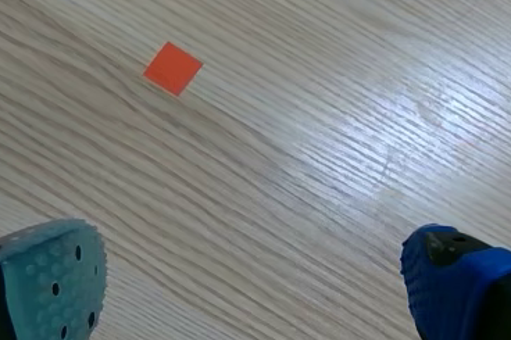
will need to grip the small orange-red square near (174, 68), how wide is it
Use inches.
That'd be about 0.8 in.
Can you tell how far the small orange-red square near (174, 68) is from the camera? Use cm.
25.2 cm from the camera.
